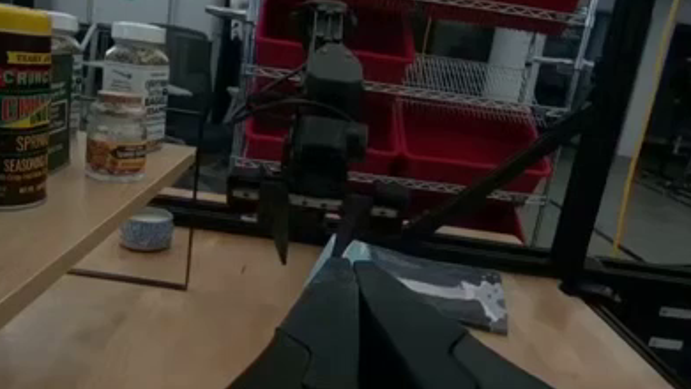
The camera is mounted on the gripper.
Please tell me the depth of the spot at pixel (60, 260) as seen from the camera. 0.26 m
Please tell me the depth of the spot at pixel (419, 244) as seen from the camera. 0.75 m
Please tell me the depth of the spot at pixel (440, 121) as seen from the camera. 2.18 m
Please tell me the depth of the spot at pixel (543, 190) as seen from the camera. 2.02 m
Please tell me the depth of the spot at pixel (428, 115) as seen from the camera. 2.18 m
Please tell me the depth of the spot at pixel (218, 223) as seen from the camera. 0.74 m
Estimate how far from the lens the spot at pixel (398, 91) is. 2.07 m
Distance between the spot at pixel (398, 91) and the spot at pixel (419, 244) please 1.39 m
